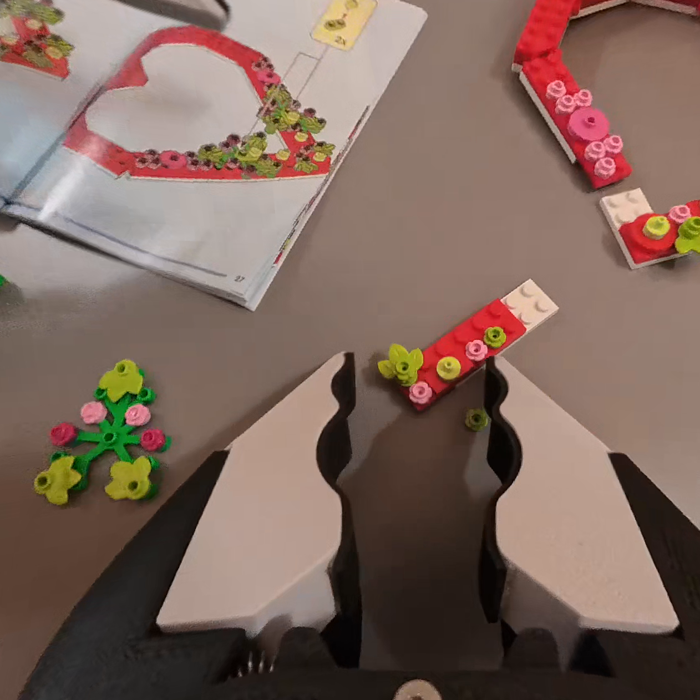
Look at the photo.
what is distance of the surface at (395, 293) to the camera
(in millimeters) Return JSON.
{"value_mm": 174}
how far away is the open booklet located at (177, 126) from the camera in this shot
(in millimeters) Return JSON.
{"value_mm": 222}
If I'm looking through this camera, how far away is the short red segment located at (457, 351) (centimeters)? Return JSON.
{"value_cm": 15.4}
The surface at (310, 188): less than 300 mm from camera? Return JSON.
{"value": true}
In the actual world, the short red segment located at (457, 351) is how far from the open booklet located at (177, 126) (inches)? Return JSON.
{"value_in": 6.4}
